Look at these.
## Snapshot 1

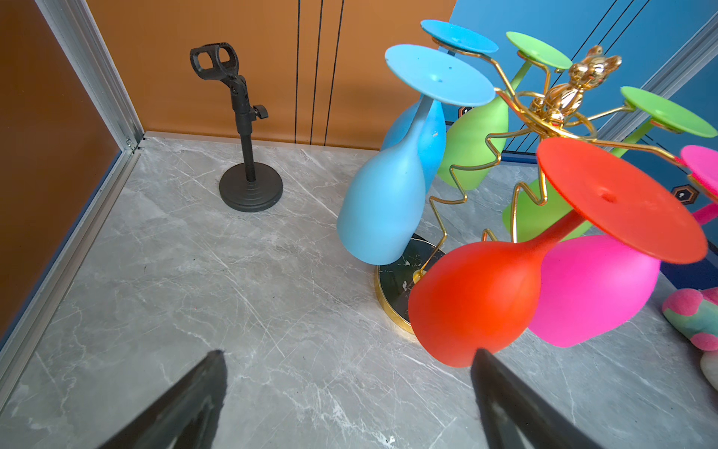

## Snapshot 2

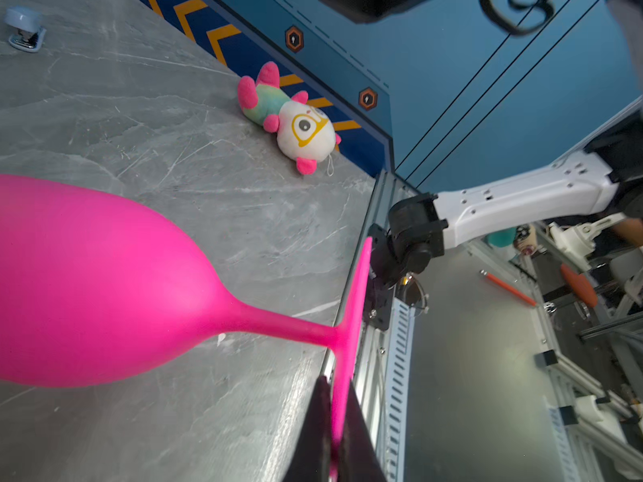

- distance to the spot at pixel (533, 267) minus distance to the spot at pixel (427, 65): 32 centimeters
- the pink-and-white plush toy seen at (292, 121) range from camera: 48 centimeters
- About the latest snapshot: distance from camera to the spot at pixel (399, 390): 38 centimeters
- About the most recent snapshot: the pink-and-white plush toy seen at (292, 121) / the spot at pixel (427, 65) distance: 30 centimeters
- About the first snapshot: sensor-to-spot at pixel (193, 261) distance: 37 centimeters
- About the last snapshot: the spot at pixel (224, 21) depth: 60 centimeters
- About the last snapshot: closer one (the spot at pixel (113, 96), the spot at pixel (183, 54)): the spot at pixel (113, 96)
